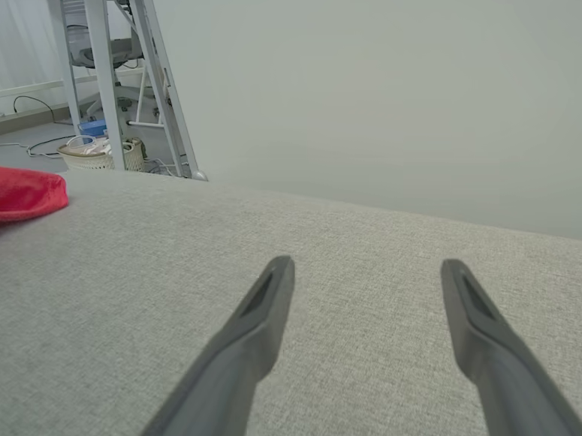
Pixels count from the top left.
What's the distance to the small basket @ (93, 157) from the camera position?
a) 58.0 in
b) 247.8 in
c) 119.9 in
a) 58.0 in
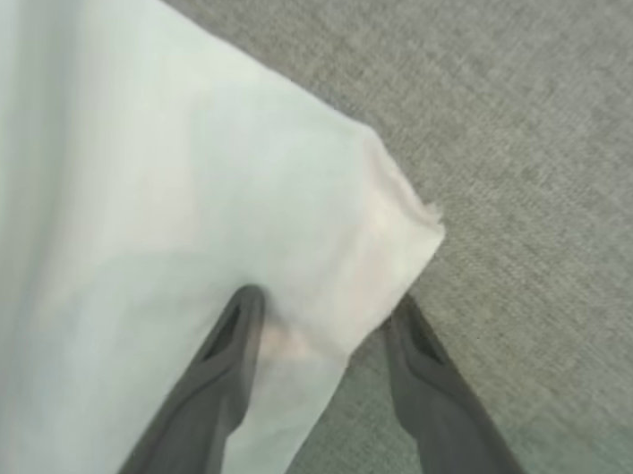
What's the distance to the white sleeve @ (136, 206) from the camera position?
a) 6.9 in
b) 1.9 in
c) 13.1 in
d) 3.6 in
d) 3.6 in
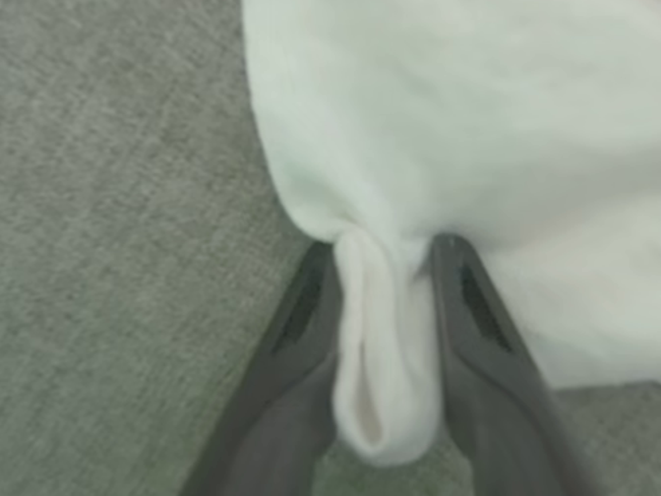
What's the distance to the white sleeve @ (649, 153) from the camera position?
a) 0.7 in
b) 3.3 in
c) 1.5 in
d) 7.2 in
b) 3.3 in
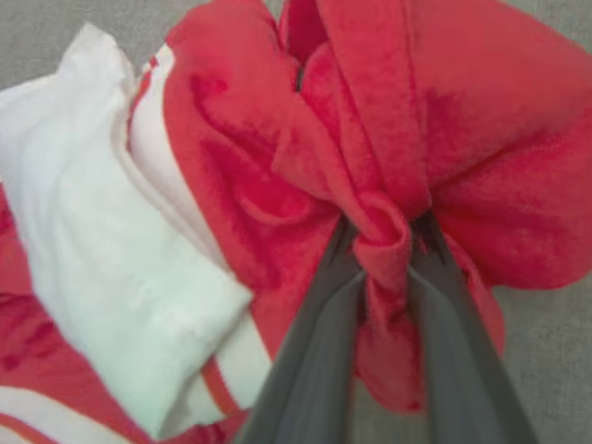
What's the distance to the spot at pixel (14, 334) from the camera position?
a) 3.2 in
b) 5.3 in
b) 5.3 in
